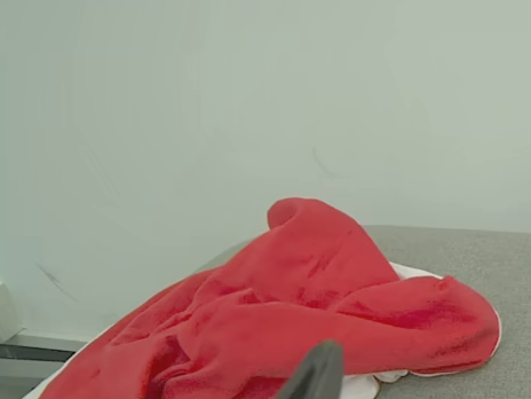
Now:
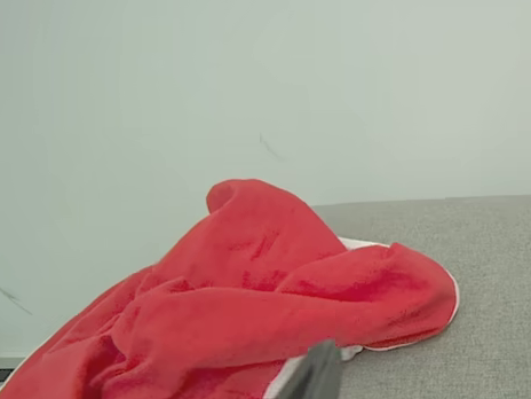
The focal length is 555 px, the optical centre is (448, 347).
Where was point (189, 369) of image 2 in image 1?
[249, 377]
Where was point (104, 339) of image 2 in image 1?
[169, 340]
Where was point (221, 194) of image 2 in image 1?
[283, 211]
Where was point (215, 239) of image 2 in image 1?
[275, 253]
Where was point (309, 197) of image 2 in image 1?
[362, 220]
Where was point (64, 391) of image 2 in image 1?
[130, 385]
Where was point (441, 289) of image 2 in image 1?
[487, 324]
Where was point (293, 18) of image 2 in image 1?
[359, 46]
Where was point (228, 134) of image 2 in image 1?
[283, 148]
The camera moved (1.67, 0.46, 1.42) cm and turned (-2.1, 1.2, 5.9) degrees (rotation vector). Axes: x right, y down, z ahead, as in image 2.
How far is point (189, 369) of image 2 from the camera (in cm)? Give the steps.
Same point in image 1: (249, 377)
Lens distortion: small
Corrected for the turn = (249, 377) rotated by (2.1, -1.2, -5.9) degrees = (239, 378)
Parallax in x = 239 - 189 = 50 px
Pixels from centre = 239 - 448 = -209 px
Depth = (focal length * move right - pixels from centre * move ahead) / parallax = (555 * 1.67 - (-209) * 1.42) / 50 = (926.85 - (-296.78)) / 50 = 1223.63 / 50 = 24.5 cm
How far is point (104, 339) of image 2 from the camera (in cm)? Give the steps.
Same point in image 1: (169, 340)
Lens distortion: too large to triangulate
Depth ≈ 26.3 cm
